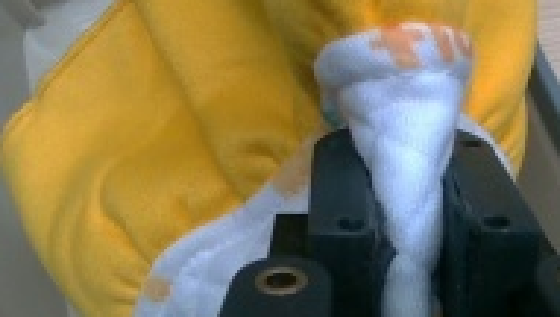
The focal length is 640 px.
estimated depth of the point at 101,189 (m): 0.170
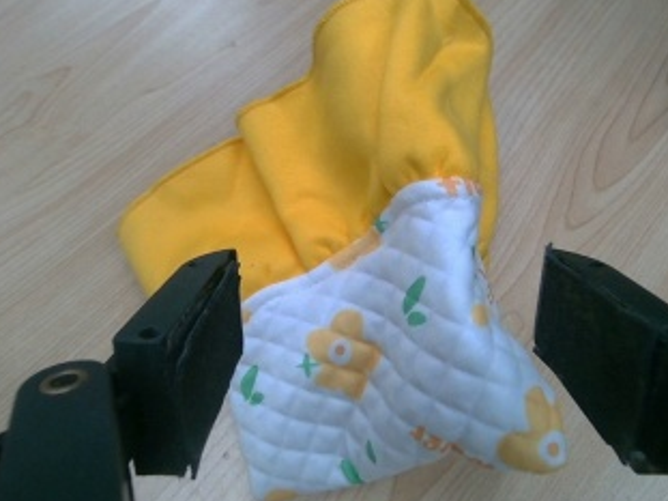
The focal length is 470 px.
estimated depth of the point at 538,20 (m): 0.280
